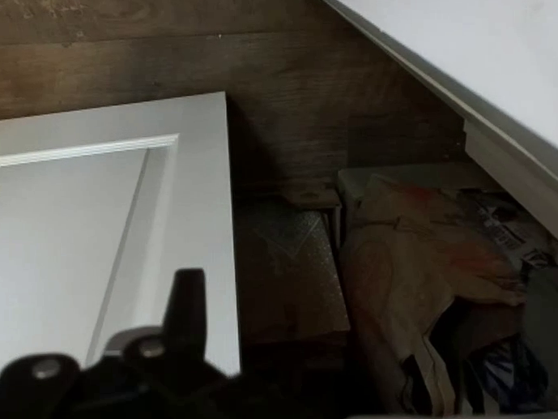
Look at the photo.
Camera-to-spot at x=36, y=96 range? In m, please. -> 1.091 metres
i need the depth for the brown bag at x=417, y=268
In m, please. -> 0.839 metres
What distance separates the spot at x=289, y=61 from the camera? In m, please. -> 1.114 metres
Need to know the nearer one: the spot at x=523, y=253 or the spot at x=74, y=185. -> the spot at x=74, y=185
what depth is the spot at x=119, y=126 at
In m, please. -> 0.977 metres
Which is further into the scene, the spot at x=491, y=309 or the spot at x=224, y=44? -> the spot at x=224, y=44
